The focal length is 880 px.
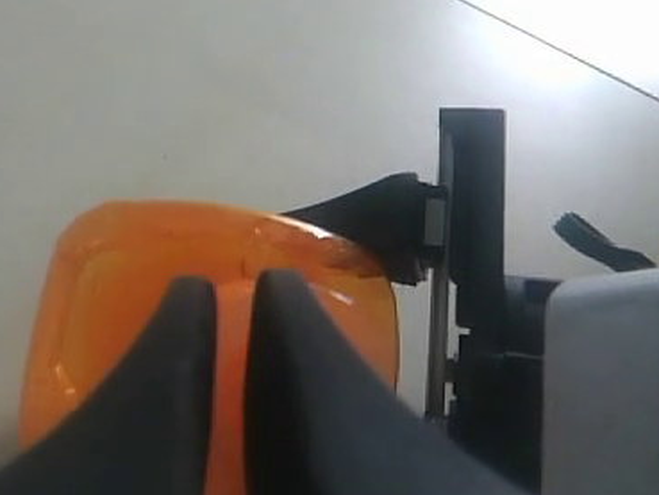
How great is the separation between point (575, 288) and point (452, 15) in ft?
1.70

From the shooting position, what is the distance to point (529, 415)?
0.23 meters

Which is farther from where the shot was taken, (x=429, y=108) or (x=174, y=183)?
(x=429, y=108)

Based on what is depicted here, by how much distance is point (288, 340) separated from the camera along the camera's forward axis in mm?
96

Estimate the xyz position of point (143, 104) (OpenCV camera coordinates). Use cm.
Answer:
(-11.2, -8.6, 51.7)

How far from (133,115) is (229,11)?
0.437 feet

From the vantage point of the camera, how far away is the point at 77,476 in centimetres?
7.0

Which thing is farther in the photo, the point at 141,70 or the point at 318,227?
the point at 141,70

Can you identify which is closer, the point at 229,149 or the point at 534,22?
the point at 229,149

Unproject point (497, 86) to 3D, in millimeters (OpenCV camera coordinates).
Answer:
(118, -114, 626)

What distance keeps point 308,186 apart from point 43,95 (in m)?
0.17

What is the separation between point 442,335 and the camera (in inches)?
9.71

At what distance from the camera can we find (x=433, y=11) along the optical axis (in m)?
0.67

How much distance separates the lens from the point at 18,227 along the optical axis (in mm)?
436

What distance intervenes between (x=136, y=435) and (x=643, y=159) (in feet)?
1.94

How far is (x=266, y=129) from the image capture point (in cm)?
53.4

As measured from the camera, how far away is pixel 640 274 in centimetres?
18.3

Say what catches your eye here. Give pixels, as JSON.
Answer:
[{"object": "bottle", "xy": [102, 326]}]
